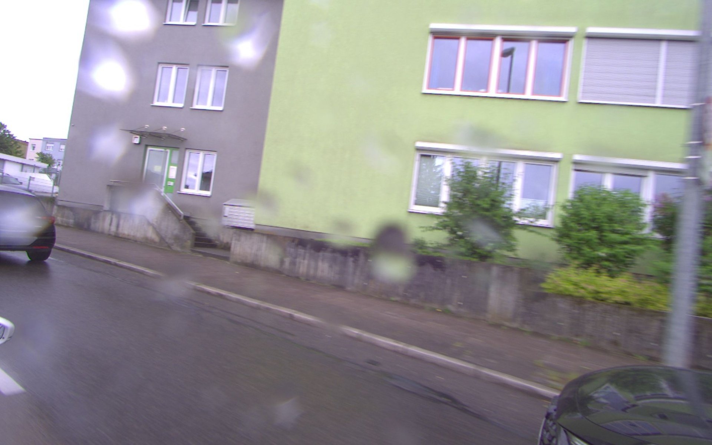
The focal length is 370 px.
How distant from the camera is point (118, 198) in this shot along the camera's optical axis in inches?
523

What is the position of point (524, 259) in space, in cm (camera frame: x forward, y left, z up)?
(912, -417, -64)

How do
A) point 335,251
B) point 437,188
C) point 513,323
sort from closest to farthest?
point 513,323
point 335,251
point 437,188

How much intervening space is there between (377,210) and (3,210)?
25.3 feet

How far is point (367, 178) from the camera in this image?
10.2m

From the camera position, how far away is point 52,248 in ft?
23.0

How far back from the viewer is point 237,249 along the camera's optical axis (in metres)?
10.7

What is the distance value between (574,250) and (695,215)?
157 inches

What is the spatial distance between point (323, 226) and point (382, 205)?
5.80 ft

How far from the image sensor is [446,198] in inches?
392

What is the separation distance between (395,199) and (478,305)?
384cm

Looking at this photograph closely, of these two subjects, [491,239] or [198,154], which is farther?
[198,154]

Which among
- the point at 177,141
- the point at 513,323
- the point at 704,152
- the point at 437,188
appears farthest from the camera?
the point at 177,141

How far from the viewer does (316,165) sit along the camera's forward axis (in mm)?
10524

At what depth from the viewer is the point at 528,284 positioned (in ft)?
23.1

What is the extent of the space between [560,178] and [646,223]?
225 centimetres

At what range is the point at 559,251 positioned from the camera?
7.73 meters

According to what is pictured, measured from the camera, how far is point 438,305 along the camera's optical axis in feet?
25.2

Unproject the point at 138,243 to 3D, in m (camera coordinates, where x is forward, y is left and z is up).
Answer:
(12.75, 7.65, -0.35)

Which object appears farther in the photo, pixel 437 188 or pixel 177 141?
pixel 177 141

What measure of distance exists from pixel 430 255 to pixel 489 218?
144 cm

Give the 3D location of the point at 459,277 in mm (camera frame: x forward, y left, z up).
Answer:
(7525, -2094, -898)

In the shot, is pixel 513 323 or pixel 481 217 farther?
pixel 481 217
